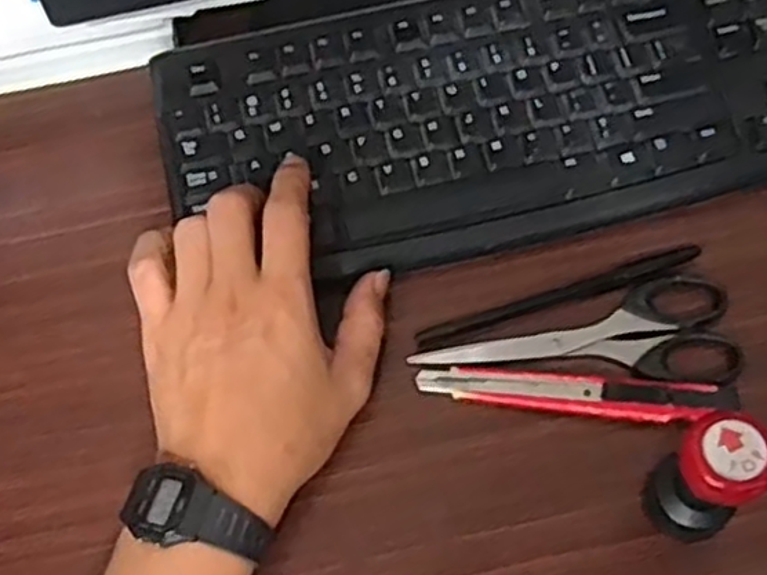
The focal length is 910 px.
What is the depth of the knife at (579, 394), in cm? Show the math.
Opposite edges: (415, 381), (739, 410)
Real size across the line of sight ≈ 15.1 cm
Apparent size = √((739 - 415)² + (410 - 381)²) = 325 px
Distance from the camera = focal length × real size / apparent size = 910 × 15.1 / 325 = 42.3 cm
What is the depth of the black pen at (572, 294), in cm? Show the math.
Opposite edges: (413, 341), (699, 251)
Real size across the line of sight ≈ 14.8 cm
Apparent size = √((699 - 413)² + (341 - 251)²) = 300 px
Distance from the camera = focal length × real size / apparent size = 910 × 14.8 / 300 = 44.9 cm
